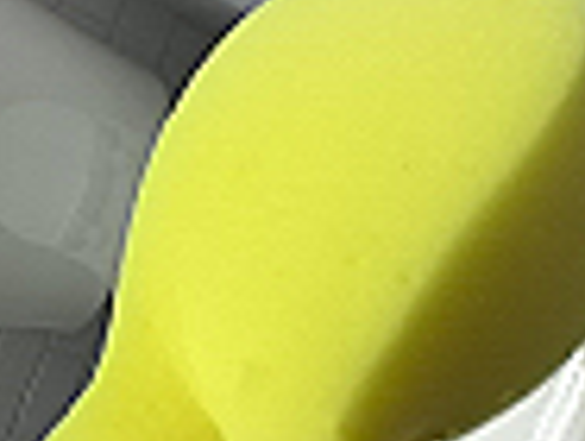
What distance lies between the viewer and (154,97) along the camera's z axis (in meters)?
0.613

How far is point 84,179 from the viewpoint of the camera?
0.562 meters

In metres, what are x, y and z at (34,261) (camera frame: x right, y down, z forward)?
(-0.278, 0.044, 0.557)

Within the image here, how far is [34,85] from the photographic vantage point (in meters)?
0.511

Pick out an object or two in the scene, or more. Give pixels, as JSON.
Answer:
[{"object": "sponge", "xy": [380, 236]}]

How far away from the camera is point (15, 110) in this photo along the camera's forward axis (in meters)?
0.504

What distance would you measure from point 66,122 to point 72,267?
162 millimetres

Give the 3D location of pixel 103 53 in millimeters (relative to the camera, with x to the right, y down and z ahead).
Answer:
(-204, -182, 575)

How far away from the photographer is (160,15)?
671mm

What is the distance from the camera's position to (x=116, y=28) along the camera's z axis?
25.52 inches

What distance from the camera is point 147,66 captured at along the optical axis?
682 mm

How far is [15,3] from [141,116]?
0.168m

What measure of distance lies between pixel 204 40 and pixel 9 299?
0.404 m

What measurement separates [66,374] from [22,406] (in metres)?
0.082

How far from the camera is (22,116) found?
50.8cm
